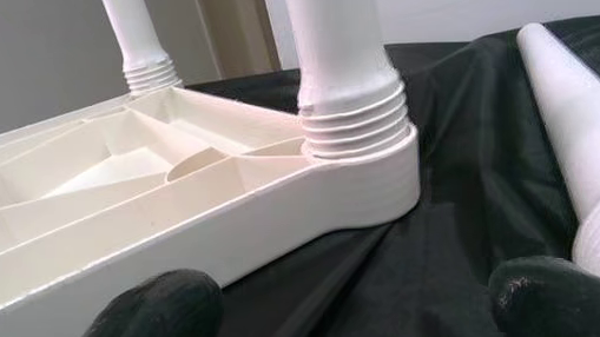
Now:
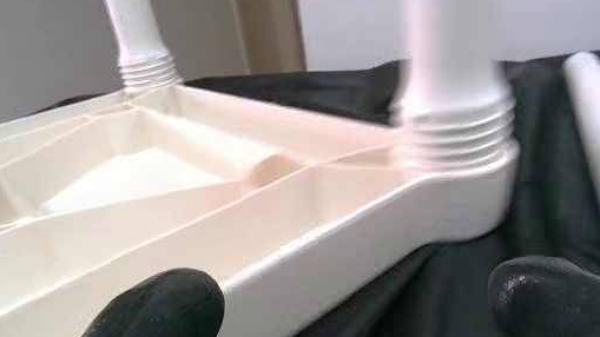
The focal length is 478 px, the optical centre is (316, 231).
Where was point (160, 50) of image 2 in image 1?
[159, 55]
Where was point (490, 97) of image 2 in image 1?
moved
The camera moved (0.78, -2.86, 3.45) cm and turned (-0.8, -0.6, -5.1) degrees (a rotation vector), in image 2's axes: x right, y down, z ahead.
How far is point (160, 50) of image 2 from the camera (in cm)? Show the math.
Same point in image 1: (159, 55)
Lens distortion: small
With the camera's turn undone = (159, 55) rotated by (0.8, 0.6, 5.1) degrees = (180, 35)
Parallax in x = 180 - 160 = 20 px
Pixels from centre = 180 - 316 = -136 px
Depth = (focal length · move right - pixels from centre · move ahead) / parallax = (478 · 0.78 - (-136) · 3.45) / 20 = (372.84 - (-469.2)) / 20 = 842.04 / 20 = 42.1 cm
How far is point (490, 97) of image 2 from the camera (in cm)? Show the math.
Same point in image 1: it moved, so can't triangulate
Depth ≈ 18.4 cm
